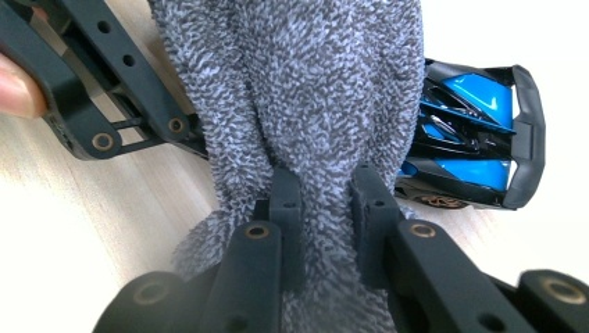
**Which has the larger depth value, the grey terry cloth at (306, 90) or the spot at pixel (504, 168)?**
The spot at pixel (504, 168).

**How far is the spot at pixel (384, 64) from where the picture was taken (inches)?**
4.0 in.

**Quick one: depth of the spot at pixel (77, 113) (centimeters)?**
8.3 cm.

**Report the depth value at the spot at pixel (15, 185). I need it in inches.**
5.2 in.

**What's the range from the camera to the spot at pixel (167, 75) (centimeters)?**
15.1 cm.

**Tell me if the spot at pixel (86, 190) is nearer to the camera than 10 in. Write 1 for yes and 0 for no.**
1

